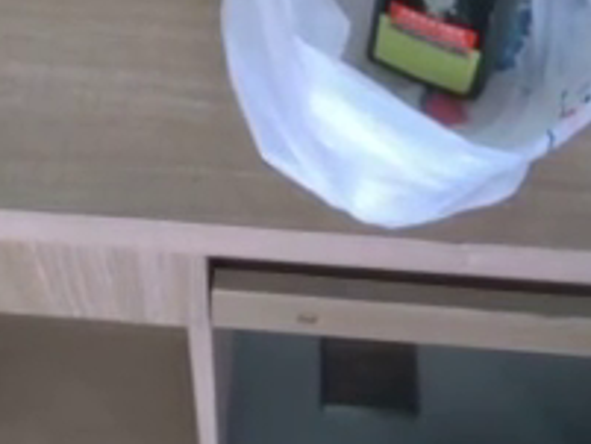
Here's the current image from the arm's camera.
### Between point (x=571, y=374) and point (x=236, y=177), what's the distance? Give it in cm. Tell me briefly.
Around 84.5 cm.

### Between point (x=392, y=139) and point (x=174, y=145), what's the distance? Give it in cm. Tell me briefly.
Around 12.6 cm.

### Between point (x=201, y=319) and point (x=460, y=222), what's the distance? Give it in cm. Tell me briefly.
Around 18.0 cm.

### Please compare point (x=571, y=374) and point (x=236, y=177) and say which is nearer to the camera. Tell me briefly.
Point (x=236, y=177), I think.

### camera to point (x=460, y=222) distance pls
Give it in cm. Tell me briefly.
Roughly 45.3 cm from the viewpoint.

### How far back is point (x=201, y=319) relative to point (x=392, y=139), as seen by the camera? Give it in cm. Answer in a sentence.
Point (x=201, y=319) is 18.8 cm farther back.

